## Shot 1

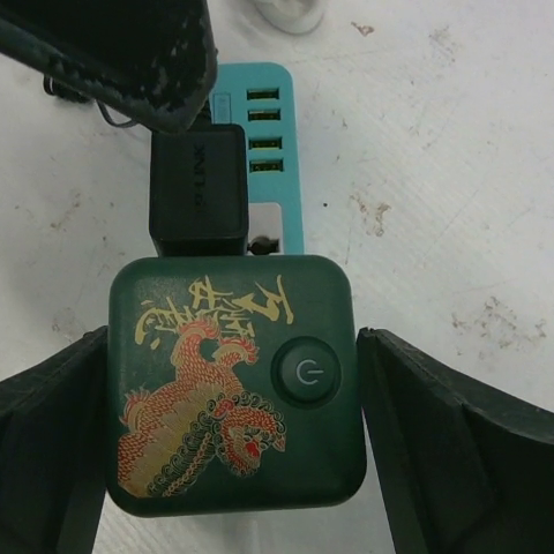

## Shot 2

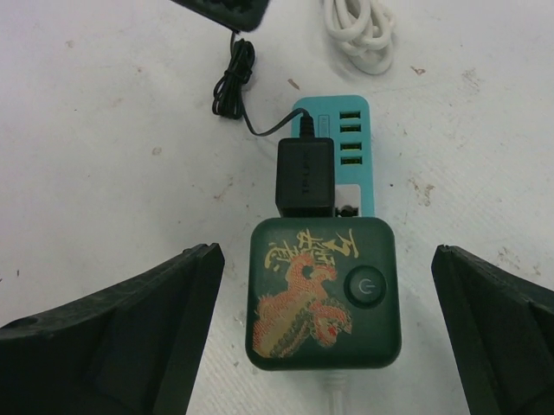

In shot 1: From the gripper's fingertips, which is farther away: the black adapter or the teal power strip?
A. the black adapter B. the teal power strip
B
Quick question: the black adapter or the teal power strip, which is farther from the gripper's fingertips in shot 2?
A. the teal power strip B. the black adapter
A
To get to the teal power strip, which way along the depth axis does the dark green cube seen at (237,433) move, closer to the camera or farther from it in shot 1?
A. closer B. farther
B
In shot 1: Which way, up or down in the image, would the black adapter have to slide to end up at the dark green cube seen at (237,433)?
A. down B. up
A
